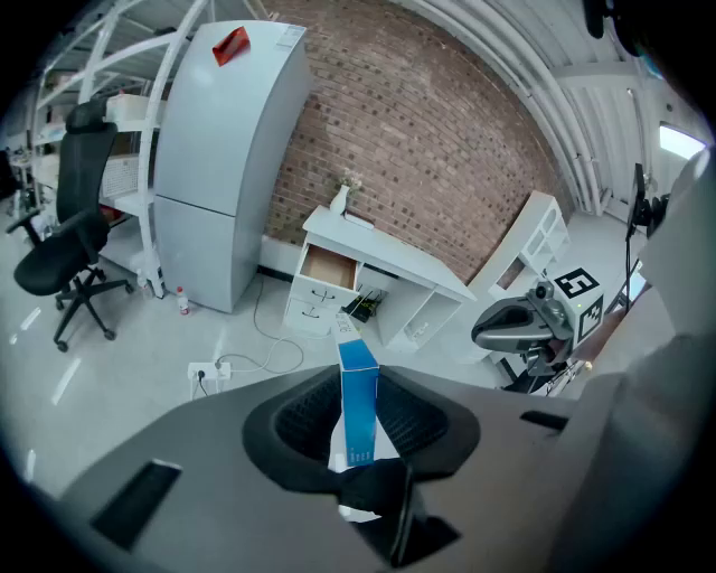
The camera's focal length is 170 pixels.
Prompt: How far into the scene is the small blue-and-white box at pixel (x=359, y=409), counting from the camera (cm)?
Response: 9.4 cm

Prompt: The point at (x=374, y=319) is how far from the camera (cm)?
Response: 177.1 cm

Prompt: Please identify which of the point at (x=228, y=209) and the point at (x=279, y=147) is nearest the camera.
Response: the point at (x=228, y=209)

Prompt: the depth at the point at (x=500, y=202) (cm)?
Response: 145.5 cm

Prompt: How far is the point at (x=286, y=282) from where the picture was taken (cm)?
Response: 160.4 cm

Prompt: I'm checking: the point at (x=223, y=205) further than 30 cm from the camera? Yes or no?
Response: yes

Prompt: how far apart the small blue-and-white box at pixel (x=359, y=409) and the point at (x=279, y=147)
Measure in cm.
Response: 131.9 cm

Prompt: I want to know how far the point at (x=363, y=174) is from the camera. Measure in cm.
Response: 120.1 cm

